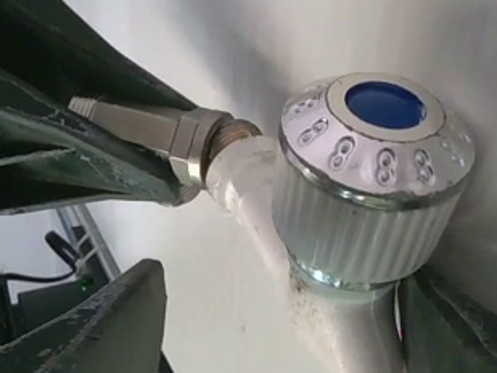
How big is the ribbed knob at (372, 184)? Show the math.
Actual size ≈ 4.2 cm
Endpoints: (363, 287), (383, 76)
Size in pixels = sqrt((383 - 363)^2 + (287 - 76)^2) = 212 px
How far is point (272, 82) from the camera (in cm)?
20.5
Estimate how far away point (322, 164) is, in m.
0.11
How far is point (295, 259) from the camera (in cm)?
13.5
